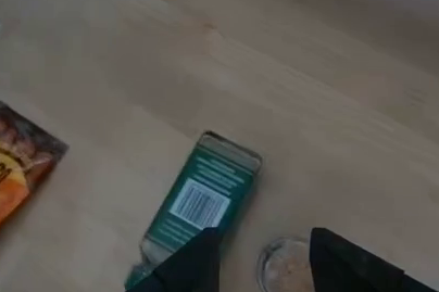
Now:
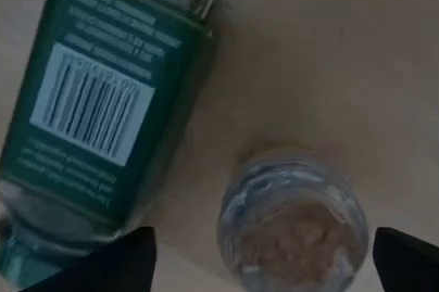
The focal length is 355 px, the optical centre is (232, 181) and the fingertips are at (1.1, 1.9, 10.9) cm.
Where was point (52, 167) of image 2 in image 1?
[175, 234]
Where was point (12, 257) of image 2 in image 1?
[139, 277]
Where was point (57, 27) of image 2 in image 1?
[190, 171]
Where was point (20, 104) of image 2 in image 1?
[165, 203]
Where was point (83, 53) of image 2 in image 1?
[200, 183]
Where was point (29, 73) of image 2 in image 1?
[173, 190]
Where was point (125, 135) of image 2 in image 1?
[214, 219]
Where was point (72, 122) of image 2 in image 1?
[189, 213]
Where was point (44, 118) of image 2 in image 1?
[176, 210]
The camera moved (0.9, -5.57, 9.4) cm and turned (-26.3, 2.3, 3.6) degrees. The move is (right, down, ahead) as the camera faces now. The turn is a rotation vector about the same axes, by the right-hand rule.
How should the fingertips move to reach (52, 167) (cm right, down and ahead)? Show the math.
Match in image 1: (175, 234)
Lens distortion: small
Without the rotation = (175, 234) rotated by (26.3, -2.3, -3.6) degrees = (156, 71)
Disparity in x = 156 - 52 = 104 px
Pixels from centre = 156 - 232 = -76 px
Depth = (focal length · move right - pixels from centre · move ahead) / disparity = (355 · 0.9 - (-76) · 9.4) / 104 = (319.5 - (-714.4)) / 104 = 1033.9 / 104 = 9.9 cm
Right of the camera = (x - centre x) · depth / focal length = (52 - 232) · 9.9 / 355 = -5.0 cm
Down from the camera = (y - centre y) · depth / focal length = (167 - 181) · 9.9 / 355 = -0.4 cm
From the fingertips = (right, down, depth) - fingertips = (-5.0, -0.4, 9.9) - (1.1, 1.9, 10.9) = (-6.1, -2.3, -1.0) cm
Between the fingers? no
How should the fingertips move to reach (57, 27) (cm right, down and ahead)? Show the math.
Match in image 1: (190, 171)
Lens distortion: small
Without the rotation = (190, 171) rotated by (26.3, -2.3, -3.6) degrees = (163, -4)
Disparity in x = 163 - 57 = 106 px
Pixels from centre = 163 - 232 = -69 px
Depth = (focal length · move right - pixels from centre · move ahead) / disparity = (355 · 0.9 - (-69) · 9.4) / 106 = (319.5 - (-648.6)) / 106 = 968.1 / 106 = 9.1 cm
Right of the camera = (x - centre x) · depth / focal length = (57 - 232) · 9.1 / 355 = -4.5 cm
Down from the camera = (y - centre y) · depth / focal length = (27 - 181) · 9.1 / 355 = -3.9 cm
From the fingertips = (right, down, depth) - fingertips = (-4.5, -3.9, 9.1) - (1.1, 1.9, 10.9) = (-5.6, -5.8, -1.8) cm
Between the fingers? no
